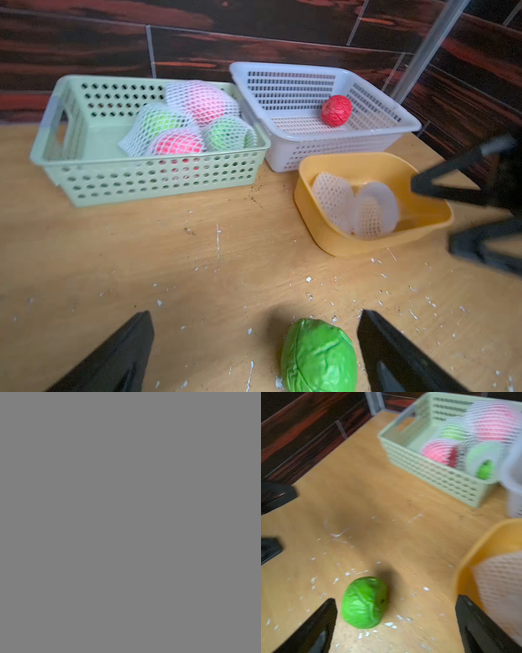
Right now, the yellow tub located at (307, 200) is 253 mm from the gripper tips.
